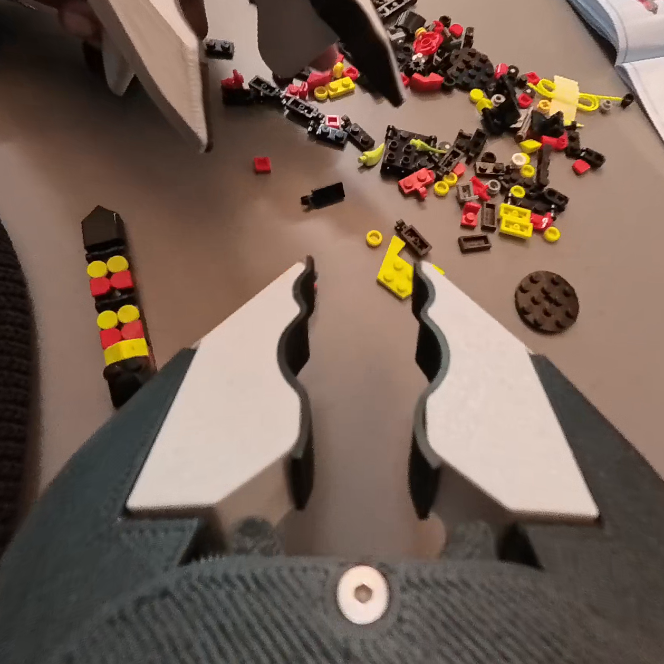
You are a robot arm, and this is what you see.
Give me the depth of the loose bricks at x=489, y=145. Use centimetres. Return JSON.
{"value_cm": 23.0}

how far away is the spot at pixel x=152, y=513 from the camera in this shot
Use centimetres. Return JSON.
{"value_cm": 6.7}

Give the depth of the spot at pixel x=261, y=479 relative to the camera. Use centimetres. Return JSON.
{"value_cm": 7.0}

Say which is nearer to the lens: the spot at pixel x=165, y=478 or the spot at pixel x=571, y=160. Return JSON.
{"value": "spot at pixel x=165, y=478"}

Depth to the spot at pixel x=424, y=247, please. Use centimetres. Return JSON.
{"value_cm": 20.8}

Could you estimate how far the spot at pixel x=441, y=299 is from the camera? Use centimetres. Return JSON.
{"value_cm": 10.8}

Tell me the distance between the loose bricks at x=489, y=145 and the spot at pixel x=261, y=479. Use centimetres. Return JSON.
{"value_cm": 23.1}

